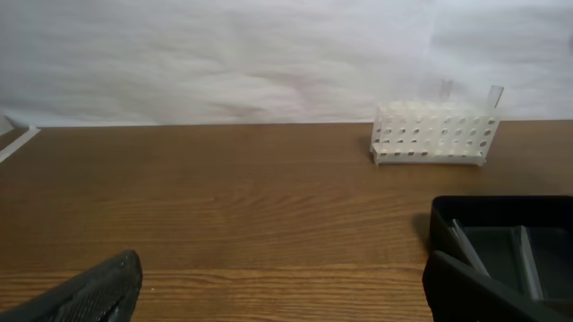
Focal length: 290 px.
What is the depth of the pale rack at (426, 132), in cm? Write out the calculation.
True span ≈ 18.3 cm
Edge pixels: (372, 132), (494, 133)
Span in pixels = √((494 − 372)² + (133 − 132)²) = 122 px
Depth = focal length × true span ÷ span in pixels = 290 × 18.3 ÷ 122 = 43.5 cm
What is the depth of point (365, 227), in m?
0.35
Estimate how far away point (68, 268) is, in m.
0.31
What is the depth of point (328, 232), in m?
0.35
